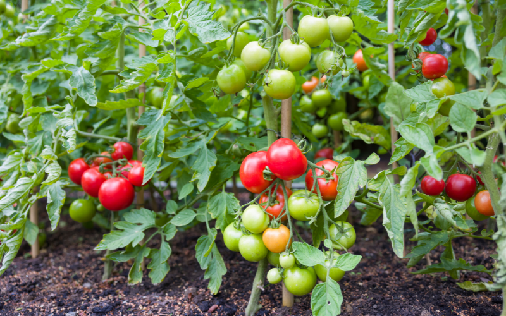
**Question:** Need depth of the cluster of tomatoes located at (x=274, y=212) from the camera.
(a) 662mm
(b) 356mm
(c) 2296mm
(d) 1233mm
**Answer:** (a)

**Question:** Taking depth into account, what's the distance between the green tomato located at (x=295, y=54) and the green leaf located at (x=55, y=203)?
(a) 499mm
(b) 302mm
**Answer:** (a)

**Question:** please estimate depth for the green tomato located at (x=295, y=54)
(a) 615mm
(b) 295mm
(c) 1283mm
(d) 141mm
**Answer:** (a)

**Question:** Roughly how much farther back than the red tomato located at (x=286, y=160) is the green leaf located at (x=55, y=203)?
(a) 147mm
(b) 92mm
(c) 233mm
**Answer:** (a)

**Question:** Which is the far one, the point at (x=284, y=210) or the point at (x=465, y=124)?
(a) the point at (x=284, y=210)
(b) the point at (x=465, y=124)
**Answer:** (a)

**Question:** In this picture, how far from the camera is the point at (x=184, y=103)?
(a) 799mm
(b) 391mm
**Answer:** (a)

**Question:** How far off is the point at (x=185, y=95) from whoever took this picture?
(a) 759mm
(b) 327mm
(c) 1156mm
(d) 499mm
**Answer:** (a)

